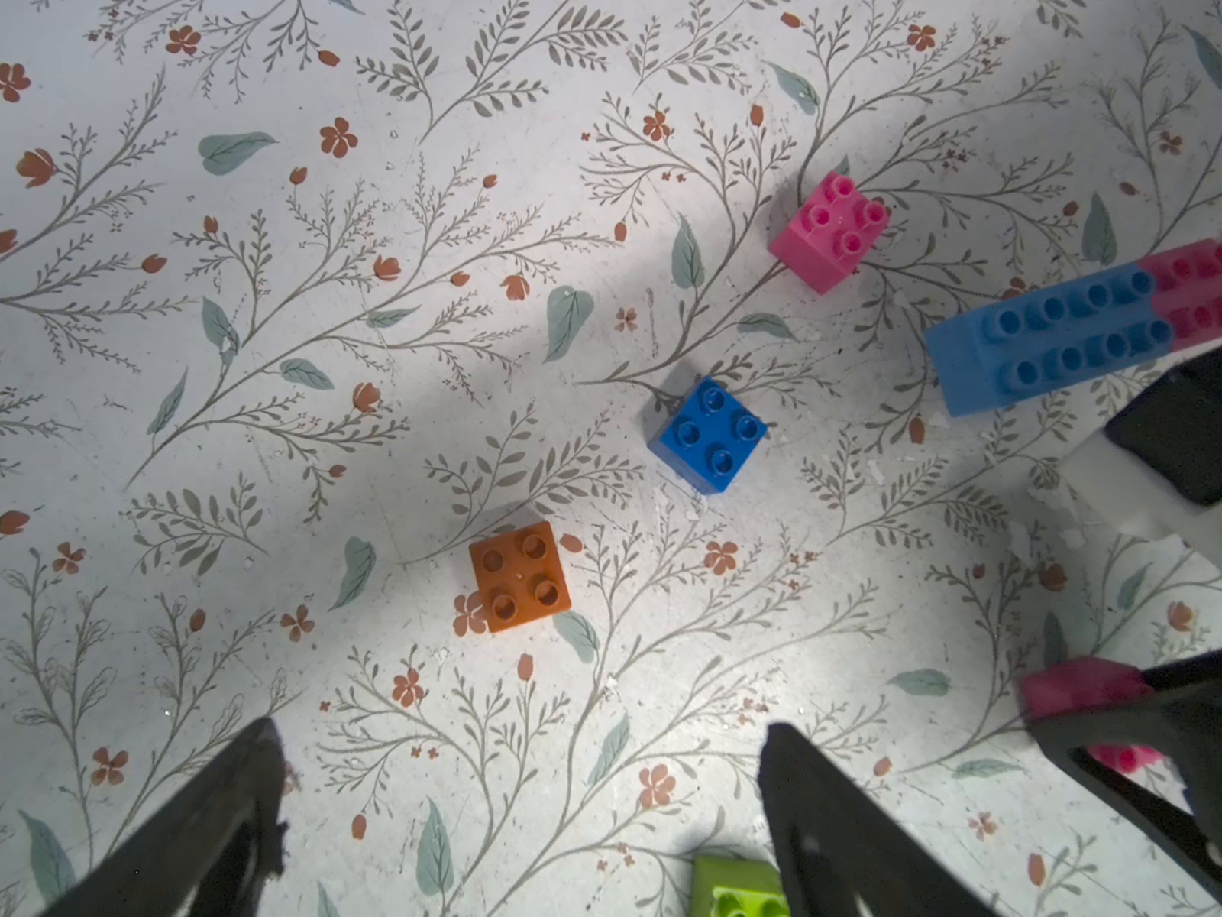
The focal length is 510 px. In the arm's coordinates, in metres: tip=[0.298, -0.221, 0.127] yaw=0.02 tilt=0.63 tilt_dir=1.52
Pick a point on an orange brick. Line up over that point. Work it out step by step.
Orange brick: pixel (520, 575)
Spot straight below the gripper: (523, 641)
Error right in the picture ≈ -0.001 m
Error up in the picture ≈ 0.025 m
Picture right, in the arm's axes = (cos(yaw), sin(yaw)) = (cos(0.02), sin(0.02)) = (1.000, 0.020)
Picture up, in the arm's axes = (-sin(yaw), cos(yaw)) = (-0.020, 1.000)
Move = error right · picture right + error up · picture up = -0.001 · (1.000, 0.020) + 0.025 · (-0.020, 1.000) = (-0.002, 0.025) m
Target = tip + move = (0.298, -0.221) + (-0.002, 0.025) = (0.296, -0.196) m
Length of the move = √((-0.002)² + 0.025²) = 0.025 m
Lined up before the move (within 0.02 m)? 0.025 ≥ 0.02, so no
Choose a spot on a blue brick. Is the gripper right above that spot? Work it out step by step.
Blue brick: pixel (708, 433)
Spot straight below the gripper: (523, 641)
Error right in the picture ≈ 0.072 m
Error up in the picture ≈ 0.075 m
Picture right, in the arm's axes = (cos(yaw), sin(yaw)) = (cos(0.02), sin(0.02)) = (1.000, 0.020)
Picture up, in the arm's axes = (-sin(yaw), cos(yaw)) = (-0.020, 1.000)
Move = error right · picture right + error up · picture up = 0.072 · (1.000, 0.020) + 0.075 · (-0.020, 1.000) = (0.070, 0.076) m
Target = tip + move = (0.298, -0.221) + (0.070, 0.076) = (0.368, -0.145) m
Length of the move = √(0.070² + 0.076²) = 0.103 m
Lined up (within 0.02 m)? 0.103 ≥ 0.02, so no
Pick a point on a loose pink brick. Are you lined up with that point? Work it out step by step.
Loose pink brick: pixel (830, 229)
Spot straight below the gripper: (523, 641)
Error right in the picture ≈ 0.126 m
Error up in the picture ≈ 0.155 m
Picture right, in the arm's axes = (cos(yaw), sin(yaw)) = (cos(0.02), sin(0.02)) = (1.000, 0.020)
Picture up, in the arm's axes = (-sin(yaw), cos(yaw)) = (-0.020, 1.000)
Move = error right · picture right + error up · picture up = 0.126 · (1.000, 0.020) + 0.155 · (-0.020, 1.000) = (0.123, 0.158) m
Target = tip + move = (0.298, -0.221) + (0.123, 0.158) = (0.421, -0.063) m
Length of the move = √(0.123² + 0.158²) = 0.200 m
Lined up (within 0.02 m)? 0.200 ≥ 0.02, so no
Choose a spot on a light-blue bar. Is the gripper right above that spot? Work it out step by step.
Light-blue bar: pixel (1051, 341)
Spot straight below the gripper: (523, 641)
Error right in the picture ≈ 0.172 m
Error up in the picture ≈ 0.096 m
Picture right, in the arm's axes = (cos(yaw), sin(yaw)) = (cos(0.02), sin(0.02)) = (1.000, 0.020)
Picture up, in the arm's axes = (-sin(yaw), cos(yaw)) = (-0.020, 1.000)
Move = error right · picture right + error up · picture up = 0.172 · (1.000, 0.020) + 0.096 · (-0.020, 1.000) = (0.170, 0.099) m
Target = tip + move = (0.298, -0.221) + (0.170, 0.099) = (0.468, -0.122) m
Length of the move = √(0.170² + 0.099²) = 0.197 m
Lined up (within 0.02 m)? 0.197 ≥ 0.02, so no
